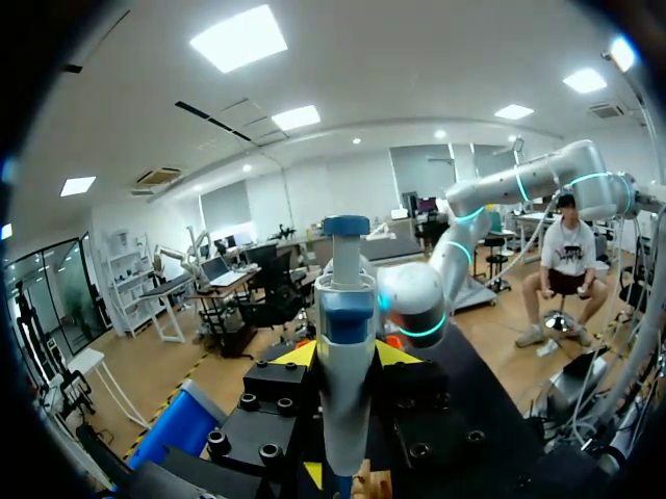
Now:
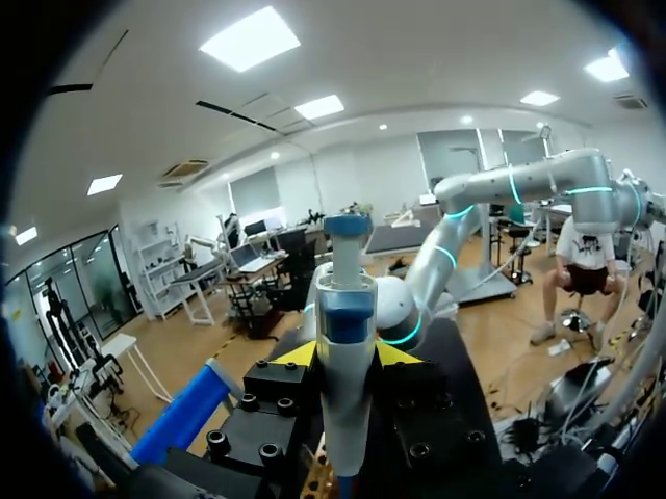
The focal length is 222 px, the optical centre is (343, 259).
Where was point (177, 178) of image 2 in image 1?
[149, 186]
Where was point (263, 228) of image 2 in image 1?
[233, 243]
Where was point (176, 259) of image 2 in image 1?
[145, 272]
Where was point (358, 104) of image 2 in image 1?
[334, 116]
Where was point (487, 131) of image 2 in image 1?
[459, 146]
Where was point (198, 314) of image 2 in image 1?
[167, 331]
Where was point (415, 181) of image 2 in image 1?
[387, 196]
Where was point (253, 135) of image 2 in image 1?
[227, 145]
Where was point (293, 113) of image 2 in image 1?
[270, 123]
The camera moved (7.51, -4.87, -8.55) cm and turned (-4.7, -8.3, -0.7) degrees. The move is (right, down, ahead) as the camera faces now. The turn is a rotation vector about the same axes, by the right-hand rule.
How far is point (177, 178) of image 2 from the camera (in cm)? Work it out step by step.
Same point in image 1: (149, 186)
Lens distortion: too large to triangulate
Estimated depth ≈ 334.3 cm
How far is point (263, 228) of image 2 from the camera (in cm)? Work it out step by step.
Same point in image 1: (233, 243)
Lens distortion: too large to triangulate
Estimated depth ≈ 572.6 cm
